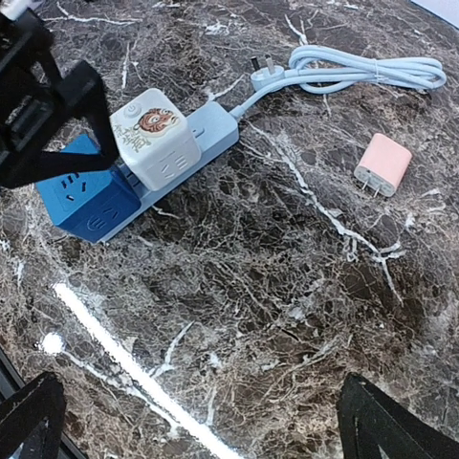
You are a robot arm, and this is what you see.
tcp to the white plug located at [154, 136] along the approach axis, how far
[1] 11.1 cm
[2] 17.9 cm
[3] 28.6 cm
Answer: 2
how far up or down should you move the gripper, in its own frame, to line up on the white plug located at [154, 136]?
[1] 4.9 cm down
[2] 4.9 cm up
Answer: 2
Is the pink plug located at [381, 167] still farther away than 10 cm along the line the tool tip is pointing?
[1] Yes
[2] No
Answer: 1
